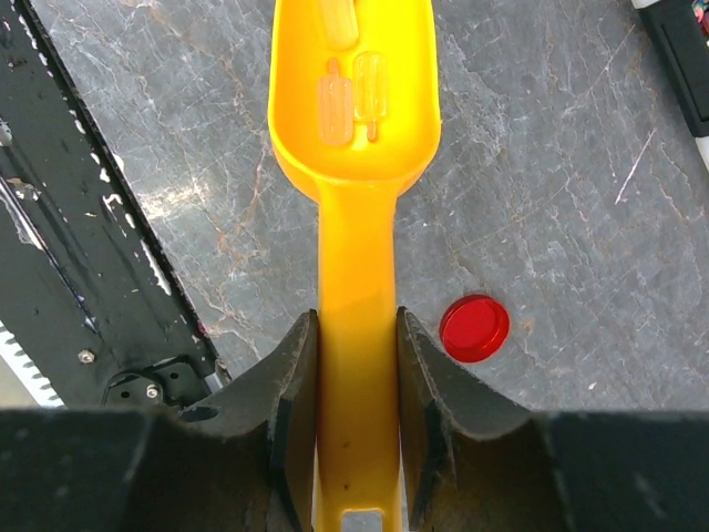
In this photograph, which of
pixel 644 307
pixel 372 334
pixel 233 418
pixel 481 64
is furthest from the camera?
pixel 644 307

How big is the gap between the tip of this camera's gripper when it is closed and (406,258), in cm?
25.0

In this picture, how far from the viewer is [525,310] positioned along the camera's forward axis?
1.452ft

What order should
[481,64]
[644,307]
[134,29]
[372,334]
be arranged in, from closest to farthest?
[372,334]
[134,29]
[481,64]
[644,307]

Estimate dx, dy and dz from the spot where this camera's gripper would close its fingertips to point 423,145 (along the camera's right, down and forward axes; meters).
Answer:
(0.022, -0.058, 0.014)

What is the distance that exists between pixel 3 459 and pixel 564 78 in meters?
0.414

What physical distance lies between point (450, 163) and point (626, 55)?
0.164 m

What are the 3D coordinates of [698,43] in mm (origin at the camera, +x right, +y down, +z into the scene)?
(245, -158, 332)

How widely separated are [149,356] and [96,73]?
8.05 inches

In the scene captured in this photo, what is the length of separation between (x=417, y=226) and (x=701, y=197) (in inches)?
11.11

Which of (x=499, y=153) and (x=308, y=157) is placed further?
(x=499, y=153)

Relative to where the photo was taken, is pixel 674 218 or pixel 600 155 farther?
pixel 674 218

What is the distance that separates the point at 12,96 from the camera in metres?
0.295

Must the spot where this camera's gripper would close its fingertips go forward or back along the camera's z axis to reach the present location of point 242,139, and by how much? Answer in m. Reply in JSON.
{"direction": "forward", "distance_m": 0.184}

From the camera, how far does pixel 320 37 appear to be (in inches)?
7.12

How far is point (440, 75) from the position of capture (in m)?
0.345

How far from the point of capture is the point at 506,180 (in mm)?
388

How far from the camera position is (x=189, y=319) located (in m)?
0.377

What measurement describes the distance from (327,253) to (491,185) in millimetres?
280

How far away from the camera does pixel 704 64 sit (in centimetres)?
34.2

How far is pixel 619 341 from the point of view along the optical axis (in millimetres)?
485

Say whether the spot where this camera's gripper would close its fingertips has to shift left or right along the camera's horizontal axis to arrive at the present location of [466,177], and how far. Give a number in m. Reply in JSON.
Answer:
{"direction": "right", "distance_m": 0.088}

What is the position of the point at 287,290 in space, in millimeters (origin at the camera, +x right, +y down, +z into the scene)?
(-53, 20, 383)

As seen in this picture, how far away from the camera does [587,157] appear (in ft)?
1.301

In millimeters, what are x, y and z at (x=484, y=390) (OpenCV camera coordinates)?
(24, 23, 87)

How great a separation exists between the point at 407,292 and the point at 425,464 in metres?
0.335

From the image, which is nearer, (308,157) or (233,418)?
(233,418)
